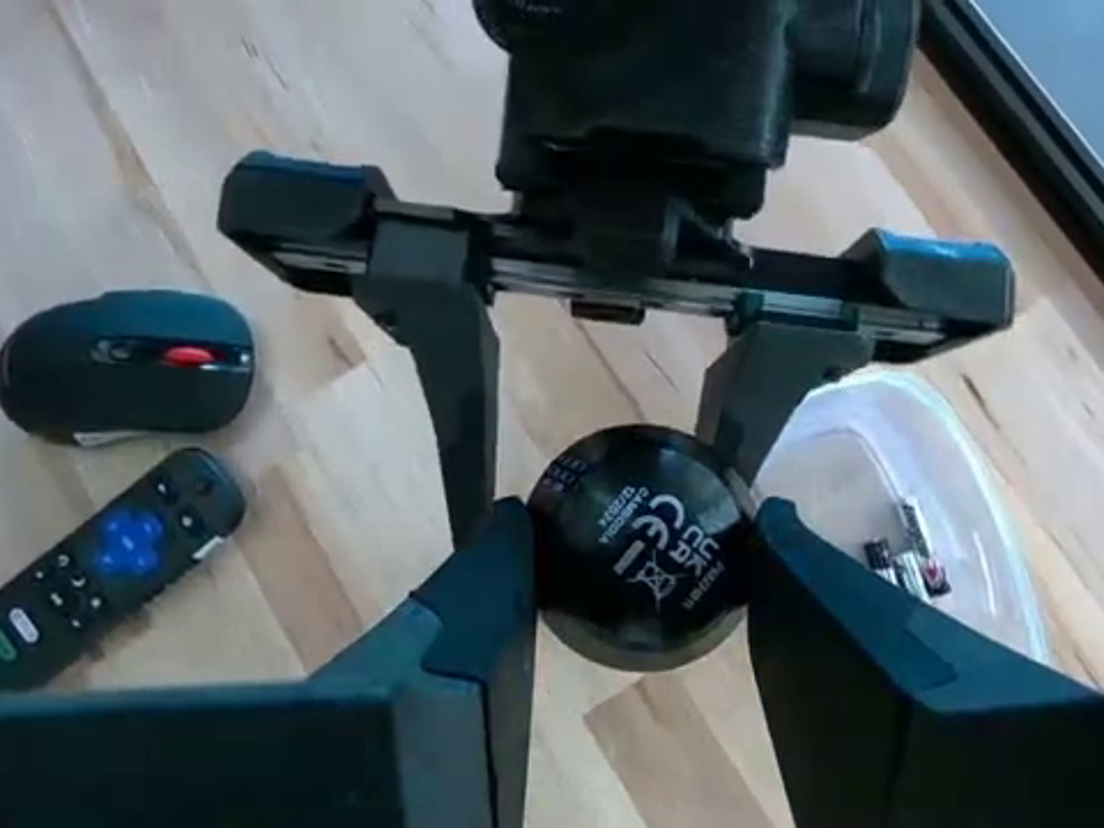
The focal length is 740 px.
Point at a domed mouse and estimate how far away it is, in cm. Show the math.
Position in the image: (125, 362)
Edges: (117, 294), (131, 433)
Apparent span = √((131 − 117)² + (433 − 294)²) = 140 px
True span ≈ 5.3 cm
Depth = focal length × true span ÷ apparent span = 740 × 5.3 ÷ 140 = 28.0 cm
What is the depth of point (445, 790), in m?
0.053
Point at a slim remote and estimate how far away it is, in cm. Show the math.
Position in the image: (70, 573)
Edges: (44, 552), (107, 631)
Apparent span = √((107 − 44)² + (631 − 552)²) = 101 px
True span ≈ 3.7 cm
Depth = focal length × true span ÷ apparent span = 740 × 3.7 ÷ 101 = 27.1 cm
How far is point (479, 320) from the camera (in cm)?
15.1
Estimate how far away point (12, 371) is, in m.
0.274
